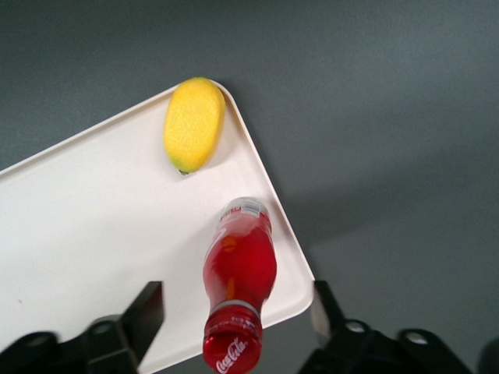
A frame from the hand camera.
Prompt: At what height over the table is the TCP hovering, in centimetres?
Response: 15.8 centimeters

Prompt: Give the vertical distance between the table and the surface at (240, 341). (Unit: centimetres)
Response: 18.2 centimeters

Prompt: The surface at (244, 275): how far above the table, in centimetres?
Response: 15.0 centimeters

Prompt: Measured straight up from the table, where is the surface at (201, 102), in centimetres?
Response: 4.8 centimeters

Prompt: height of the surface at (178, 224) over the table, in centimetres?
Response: 0.0 centimeters

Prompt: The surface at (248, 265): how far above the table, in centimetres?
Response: 14.3 centimeters

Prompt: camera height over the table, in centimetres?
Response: 30.1 centimeters

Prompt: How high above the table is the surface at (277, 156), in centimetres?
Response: 0.0 centimeters

